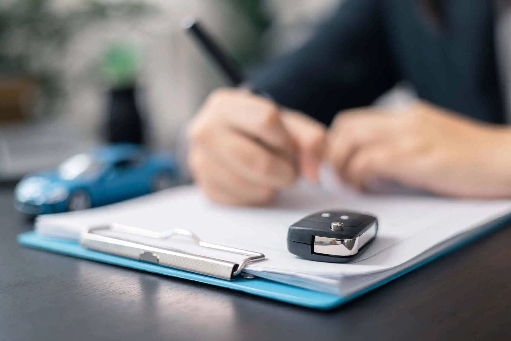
Give the range difference of the black plant pot at [123, 117] relative to the blue toy car at [95, 180].
(A) 10.7 cm
(B) 16.5 cm
(C) 25.6 cm
(D) 39.6 cm
-> (C)
Need depth of the clipboard clip from the camera.
(A) 62.8 cm
(B) 43.8 cm
-> (B)
camera-to-black pen at [214, 51] minus camera-to-black key fob at [331, 235]?
(A) 9.1 cm
(B) 16.0 cm
(C) 28.0 cm
-> (B)
